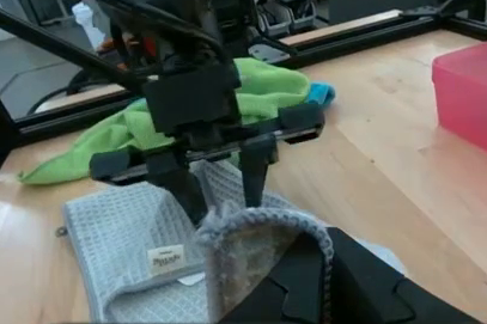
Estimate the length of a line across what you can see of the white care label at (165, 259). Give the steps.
Real span ~ 2.8 cm
Opposite edges: (148, 263), (185, 255)
Span in the image = sqrt((185 - 148)**2 + (263 - 255)**2) = 38 px
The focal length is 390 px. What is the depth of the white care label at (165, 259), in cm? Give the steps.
Distance = focal length * real span / span in the image = 390 * 2.8 / 38 = 28.7 cm
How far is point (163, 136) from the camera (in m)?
0.459
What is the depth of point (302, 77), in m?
0.480
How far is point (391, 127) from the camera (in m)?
0.428
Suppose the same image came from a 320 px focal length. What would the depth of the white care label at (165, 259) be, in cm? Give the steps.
Distance = focal length * real span / span in the image = 320 * 2.8 / 38 = 23.6 cm
